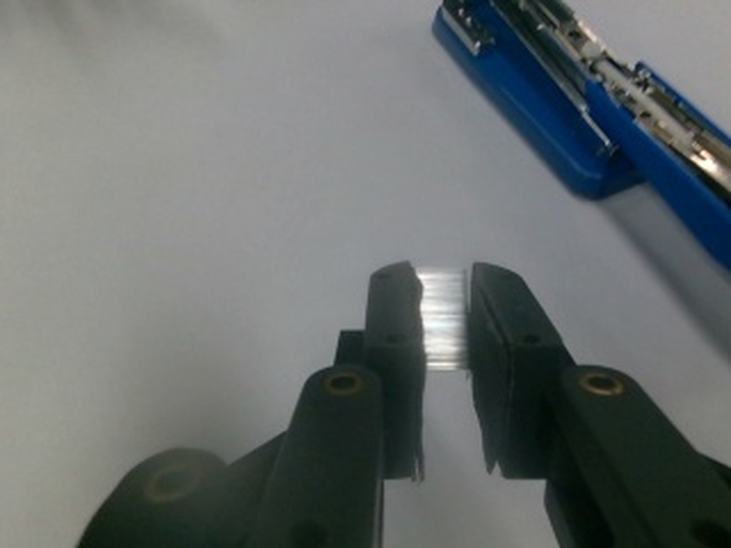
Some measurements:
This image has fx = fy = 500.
What depth would a depth sensor at the camera report for the surface at (414, 51)?
24.3 centimetres.
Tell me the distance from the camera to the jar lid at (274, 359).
The camera can't see the jar lid from here.
What is the distance between the camera and the surface at (576, 457)?
6.2 centimetres.
